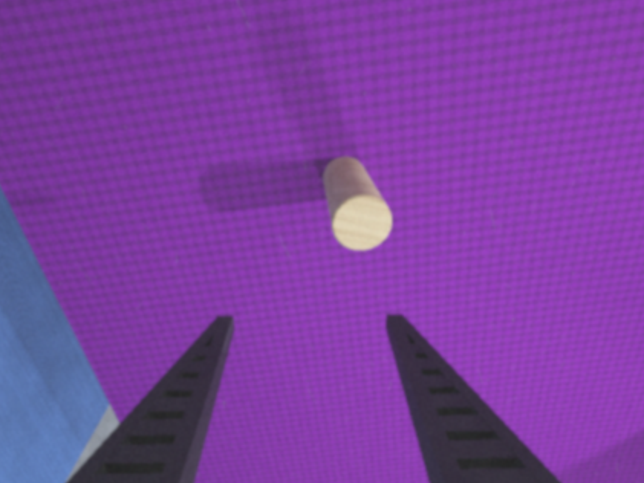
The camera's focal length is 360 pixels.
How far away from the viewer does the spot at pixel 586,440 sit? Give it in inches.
15.2 inches

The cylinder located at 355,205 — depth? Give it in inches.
6.8 inches

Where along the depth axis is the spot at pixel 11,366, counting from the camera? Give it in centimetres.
54.1 centimetres

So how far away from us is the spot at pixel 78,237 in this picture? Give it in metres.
0.263 metres

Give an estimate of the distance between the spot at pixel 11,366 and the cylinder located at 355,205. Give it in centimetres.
64.0 centimetres

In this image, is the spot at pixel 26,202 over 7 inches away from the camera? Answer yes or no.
Yes

